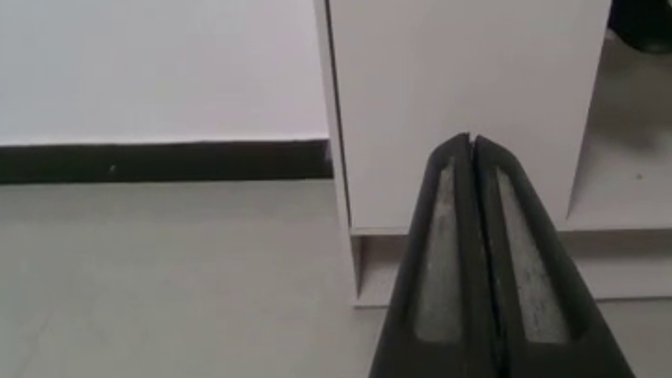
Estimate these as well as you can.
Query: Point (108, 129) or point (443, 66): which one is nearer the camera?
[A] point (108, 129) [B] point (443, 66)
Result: [B] point (443, 66)
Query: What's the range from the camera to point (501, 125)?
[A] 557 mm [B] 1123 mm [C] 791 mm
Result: [A] 557 mm
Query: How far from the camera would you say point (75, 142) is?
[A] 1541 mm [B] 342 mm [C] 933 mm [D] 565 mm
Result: [C] 933 mm
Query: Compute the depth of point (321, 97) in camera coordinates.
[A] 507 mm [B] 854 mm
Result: [B] 854 mm
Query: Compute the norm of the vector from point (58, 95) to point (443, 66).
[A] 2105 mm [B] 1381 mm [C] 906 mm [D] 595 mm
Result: [D] 595 mm
